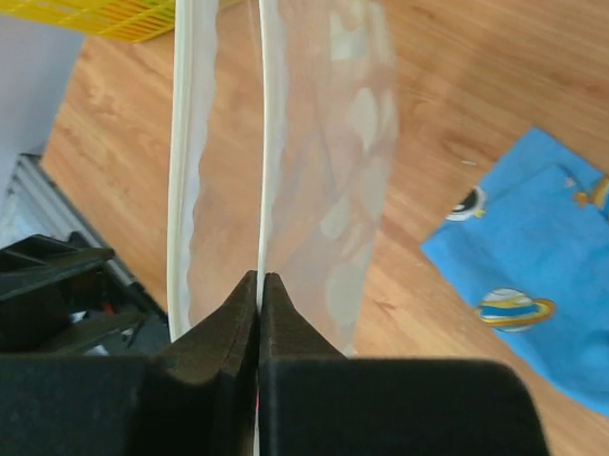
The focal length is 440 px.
What's the camera's distance to the blue cloth located at <554, 286> in cm? Approx. 34 centimeters.
Tell me how far into the scene the point at <536, 236> sits, measured from the camera. In cm, please. Approx. 35 centimeters.
Range to the point at <531, 67> in cm? Approx. 35 centimeters.
How far are the blue cloth located at <554, 286> and the point at <536, 236> from each other in cm? Approx. 4 centimeters.
In this image, is the point at <393, 257> over 19 centimeters away from the camera? Write 1 for yes and 0 for no. 1
The point at <395, 284> — depth in cm? Approx. 41 centimeters.
